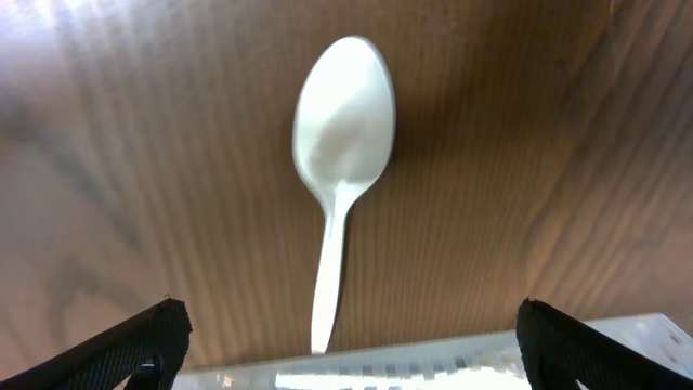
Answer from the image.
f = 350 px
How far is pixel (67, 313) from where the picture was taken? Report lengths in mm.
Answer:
Around 173 mm.
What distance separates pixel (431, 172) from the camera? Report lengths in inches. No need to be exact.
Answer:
Depth: 6 in.
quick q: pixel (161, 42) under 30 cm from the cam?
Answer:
Yes.
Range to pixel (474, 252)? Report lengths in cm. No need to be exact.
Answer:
18 cm from the camera.
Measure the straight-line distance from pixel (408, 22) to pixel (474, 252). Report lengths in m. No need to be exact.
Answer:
0.12 m or so.
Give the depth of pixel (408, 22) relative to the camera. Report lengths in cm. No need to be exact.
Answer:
12 cm from the camera.
